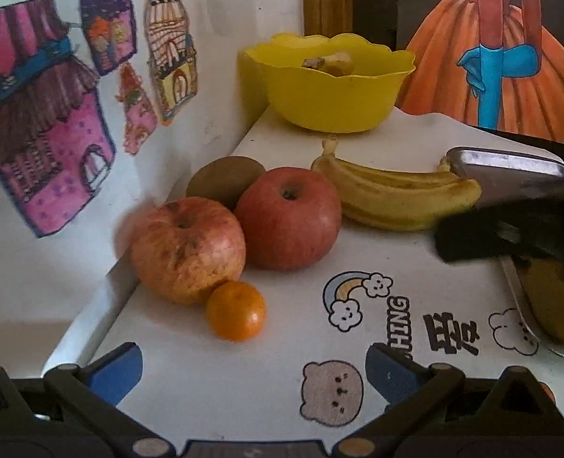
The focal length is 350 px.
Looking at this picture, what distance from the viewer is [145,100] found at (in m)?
0.211

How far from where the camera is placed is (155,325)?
0.637 feet

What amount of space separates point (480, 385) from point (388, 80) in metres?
0.353

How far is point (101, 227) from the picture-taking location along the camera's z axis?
0.173 m

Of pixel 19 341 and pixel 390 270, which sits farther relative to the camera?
pixel 390 270

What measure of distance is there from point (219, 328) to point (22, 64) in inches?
6.49

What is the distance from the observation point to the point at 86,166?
0.160m

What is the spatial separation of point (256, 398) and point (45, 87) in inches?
7.23

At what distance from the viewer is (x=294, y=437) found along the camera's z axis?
0.467ft

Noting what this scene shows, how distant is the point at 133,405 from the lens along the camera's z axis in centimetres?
15.0

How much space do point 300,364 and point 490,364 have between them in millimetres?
116

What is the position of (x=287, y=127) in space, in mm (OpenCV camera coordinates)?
(9, -135, 454)

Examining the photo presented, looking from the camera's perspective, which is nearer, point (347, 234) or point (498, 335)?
point (498, 335)

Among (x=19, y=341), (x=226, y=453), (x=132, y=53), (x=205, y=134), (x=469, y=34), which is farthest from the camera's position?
(x=469, y=34)

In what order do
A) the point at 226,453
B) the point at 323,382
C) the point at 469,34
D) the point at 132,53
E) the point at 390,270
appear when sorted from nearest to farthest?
the point at 226,453
the point at 323,382
the point at 132,53
the point at 390,270
the point at 469,34

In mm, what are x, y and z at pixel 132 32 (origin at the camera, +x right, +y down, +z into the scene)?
(-92, -129, 184)

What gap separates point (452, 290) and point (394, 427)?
18.5 centimetres

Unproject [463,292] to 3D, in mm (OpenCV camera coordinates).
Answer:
(127, 42, 218)

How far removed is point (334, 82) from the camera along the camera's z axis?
13.74 inches

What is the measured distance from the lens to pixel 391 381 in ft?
0.364

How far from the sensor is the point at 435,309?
20.7cm

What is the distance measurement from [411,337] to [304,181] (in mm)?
118

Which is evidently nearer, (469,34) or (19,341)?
(19,341)
